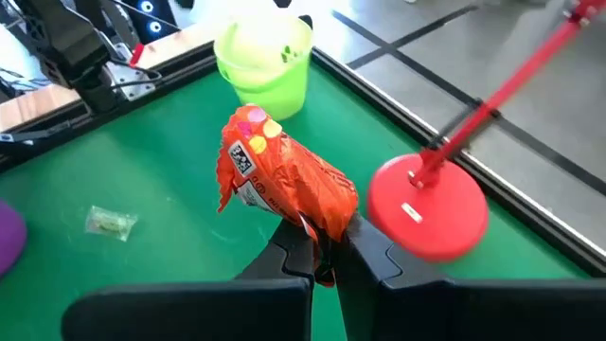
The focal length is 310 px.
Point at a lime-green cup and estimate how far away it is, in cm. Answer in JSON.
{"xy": [263, 44], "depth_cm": 52.6}
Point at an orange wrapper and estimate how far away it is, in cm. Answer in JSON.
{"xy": [285, 181], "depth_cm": 7.4}
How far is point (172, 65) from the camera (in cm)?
60.0
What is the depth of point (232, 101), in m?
0.551
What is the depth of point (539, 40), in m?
1.954
